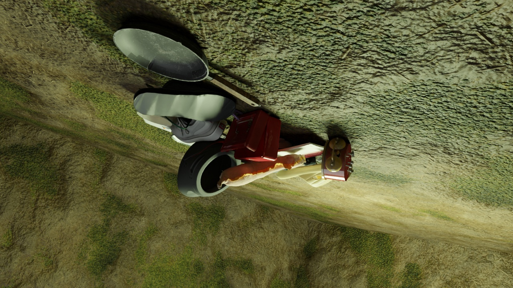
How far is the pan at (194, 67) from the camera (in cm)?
80.8
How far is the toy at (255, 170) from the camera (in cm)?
109.9
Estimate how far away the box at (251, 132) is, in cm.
105.9
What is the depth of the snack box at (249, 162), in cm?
124.6
